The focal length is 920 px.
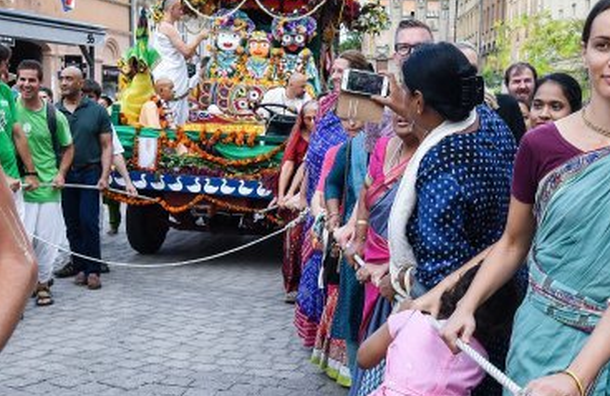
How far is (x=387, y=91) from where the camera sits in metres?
3.20

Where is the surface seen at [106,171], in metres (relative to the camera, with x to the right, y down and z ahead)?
(-1.85, -0.24, 8.84)

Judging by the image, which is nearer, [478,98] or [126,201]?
[478,98]

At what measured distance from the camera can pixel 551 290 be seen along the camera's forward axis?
2.60 metres

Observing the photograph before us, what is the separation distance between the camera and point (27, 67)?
793 cm

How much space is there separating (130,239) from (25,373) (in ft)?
15.2

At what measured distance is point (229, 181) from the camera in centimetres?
931

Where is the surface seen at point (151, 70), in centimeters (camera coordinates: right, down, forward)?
(-169, -140, 1044)

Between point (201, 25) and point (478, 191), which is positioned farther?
point (201, 25)

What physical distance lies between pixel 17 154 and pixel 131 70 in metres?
2.97

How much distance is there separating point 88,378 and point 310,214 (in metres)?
1.91

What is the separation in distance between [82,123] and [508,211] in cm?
641

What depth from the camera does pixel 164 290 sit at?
28.1 feet

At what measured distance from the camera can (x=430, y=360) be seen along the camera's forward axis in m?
2.82

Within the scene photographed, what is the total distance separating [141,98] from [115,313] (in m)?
3.66

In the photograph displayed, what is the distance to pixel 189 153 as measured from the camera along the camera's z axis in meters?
9.36

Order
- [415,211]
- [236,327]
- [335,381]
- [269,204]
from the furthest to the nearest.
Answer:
1. [269,204]
2. [236,327]
3. [335,381]
4. [415,211]

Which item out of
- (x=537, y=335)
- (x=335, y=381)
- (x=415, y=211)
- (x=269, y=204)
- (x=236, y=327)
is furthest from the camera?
(x=269, y=204)

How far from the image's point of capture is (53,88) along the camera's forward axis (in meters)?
27.6

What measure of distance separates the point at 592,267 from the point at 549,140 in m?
0.41

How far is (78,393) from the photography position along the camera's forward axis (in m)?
5.45

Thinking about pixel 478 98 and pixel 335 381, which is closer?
pixel 478 98

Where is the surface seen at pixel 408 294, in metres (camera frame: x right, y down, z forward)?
(0.35, 0.33, 3.11)
